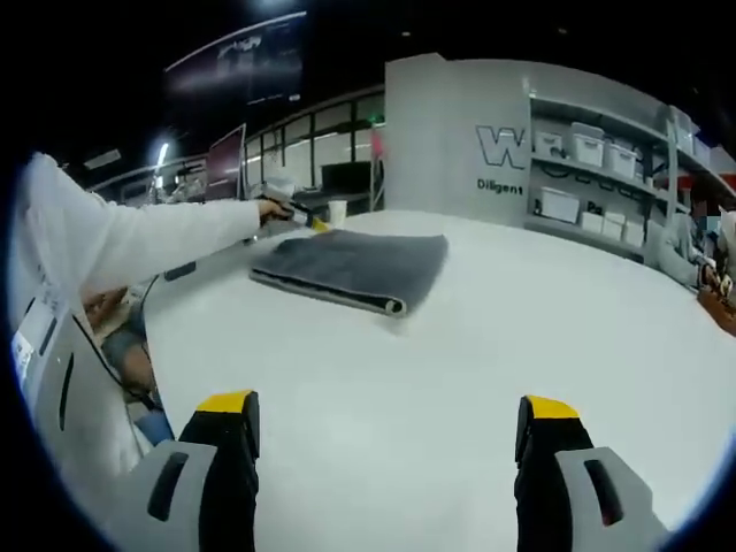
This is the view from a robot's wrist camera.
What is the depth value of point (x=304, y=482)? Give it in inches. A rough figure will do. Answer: 5 in
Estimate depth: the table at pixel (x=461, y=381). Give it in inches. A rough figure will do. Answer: 8 in
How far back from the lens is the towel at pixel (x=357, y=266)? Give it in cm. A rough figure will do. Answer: 44 cm
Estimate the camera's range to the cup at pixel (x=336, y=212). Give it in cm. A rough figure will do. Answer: 87 cm
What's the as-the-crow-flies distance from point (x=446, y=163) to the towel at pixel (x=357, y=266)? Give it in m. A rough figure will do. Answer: 2.59 m
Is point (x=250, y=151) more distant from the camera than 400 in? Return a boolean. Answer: False
